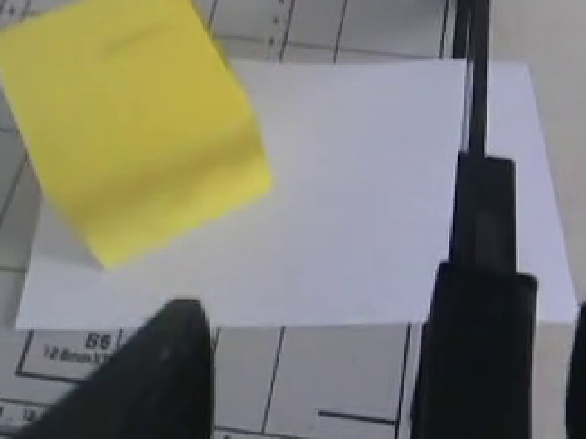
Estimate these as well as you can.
Depth estimate for the surface at 196,319, please. [inches] Leave out the unit.
4.4

Let me check the distance from the surface at 329,322 to the surface at 369,53. [inches] Leave out the unit.
4.1

Along the viewing direction, how far away is the surface at 53,114? [inches] Leave out the unit.
10.2

is the surface at 121,288 further away than 29 inches from cam
no

